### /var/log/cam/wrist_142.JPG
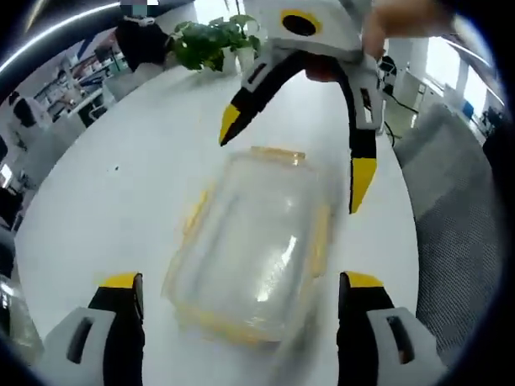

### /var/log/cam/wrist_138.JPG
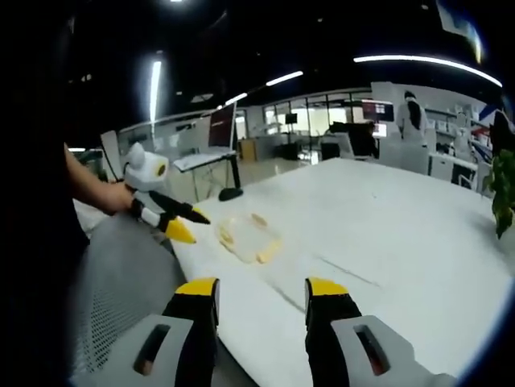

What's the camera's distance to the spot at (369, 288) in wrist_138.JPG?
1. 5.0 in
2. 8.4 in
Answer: 2. 8.4 in
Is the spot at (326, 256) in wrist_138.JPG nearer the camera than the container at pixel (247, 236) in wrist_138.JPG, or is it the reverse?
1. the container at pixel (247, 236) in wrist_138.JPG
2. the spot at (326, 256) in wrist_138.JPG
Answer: 2. the spot at (326, 256) in wrist_138.JPG
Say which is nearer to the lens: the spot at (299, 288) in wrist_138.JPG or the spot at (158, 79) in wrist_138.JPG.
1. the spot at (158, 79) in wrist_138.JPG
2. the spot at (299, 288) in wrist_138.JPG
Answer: 2. the spot at (299, 288) in wrist_138.JPG
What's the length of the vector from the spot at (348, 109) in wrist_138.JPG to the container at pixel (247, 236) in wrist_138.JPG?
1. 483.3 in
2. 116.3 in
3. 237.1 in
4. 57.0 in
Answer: 3. 237.1 in
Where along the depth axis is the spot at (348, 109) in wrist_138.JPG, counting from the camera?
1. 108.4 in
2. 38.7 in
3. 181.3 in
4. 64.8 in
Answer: 3. 181.3 in
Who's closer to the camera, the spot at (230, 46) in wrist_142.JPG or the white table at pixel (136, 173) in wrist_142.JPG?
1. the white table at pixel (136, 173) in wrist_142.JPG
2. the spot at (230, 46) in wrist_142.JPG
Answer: 1. the white table at pixel (136, 173) in wrist_142.JPG
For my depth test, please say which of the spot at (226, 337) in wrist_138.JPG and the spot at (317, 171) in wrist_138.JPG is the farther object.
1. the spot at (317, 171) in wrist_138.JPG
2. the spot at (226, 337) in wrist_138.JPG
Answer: 1. the spot at (317, 171) in wrist_138.JPG
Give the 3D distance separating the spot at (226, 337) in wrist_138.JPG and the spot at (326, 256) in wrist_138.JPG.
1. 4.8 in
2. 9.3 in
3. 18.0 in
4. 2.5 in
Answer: 2. 9.3 in
